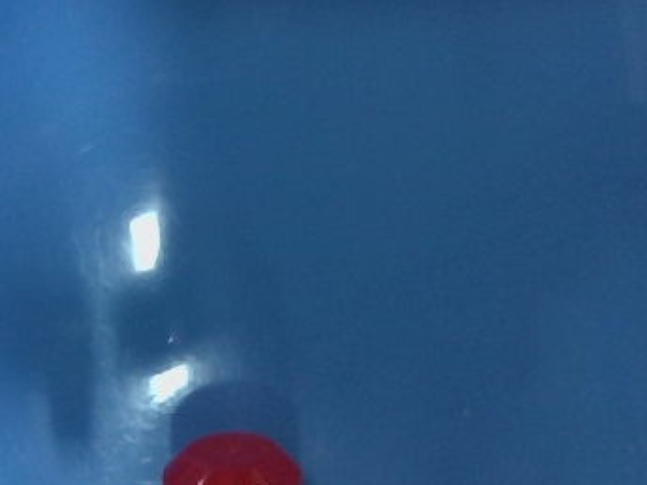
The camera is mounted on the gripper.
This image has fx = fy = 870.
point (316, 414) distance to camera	7.3 inches
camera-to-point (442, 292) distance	7.2 inches
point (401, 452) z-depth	7.4 inches
